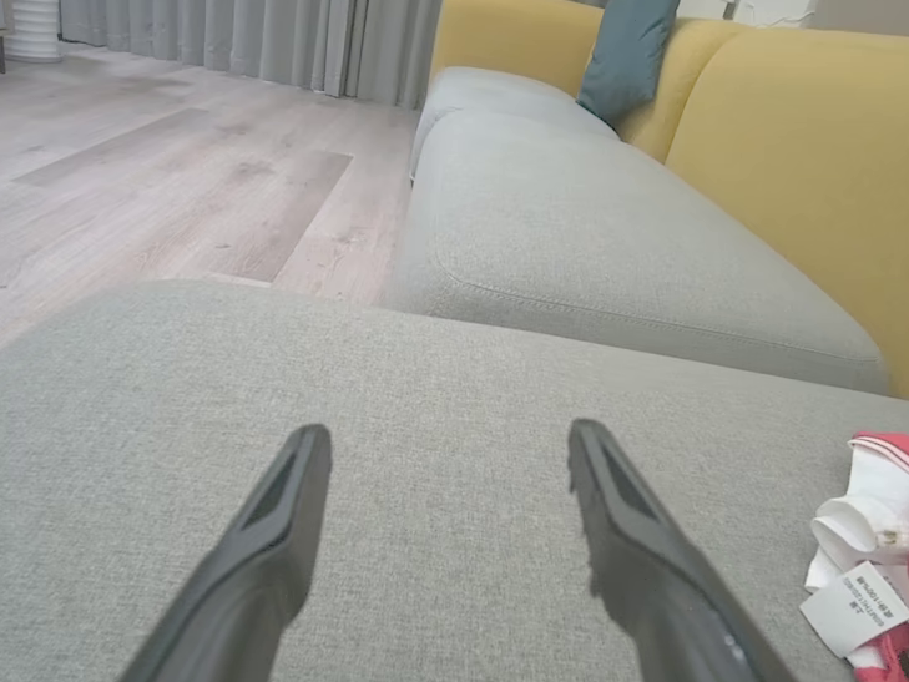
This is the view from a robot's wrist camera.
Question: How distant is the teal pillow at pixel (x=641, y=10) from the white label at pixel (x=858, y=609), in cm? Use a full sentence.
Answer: The distance of the white label at pixel (x=858, y=609) from the teal pillow at pixel (x=641, y=10) is about 190.7 cm.

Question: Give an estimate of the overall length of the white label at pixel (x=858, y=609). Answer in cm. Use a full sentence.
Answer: The overall length of the white label at pixel (x=858, y=609) works out to 3.4 cm.

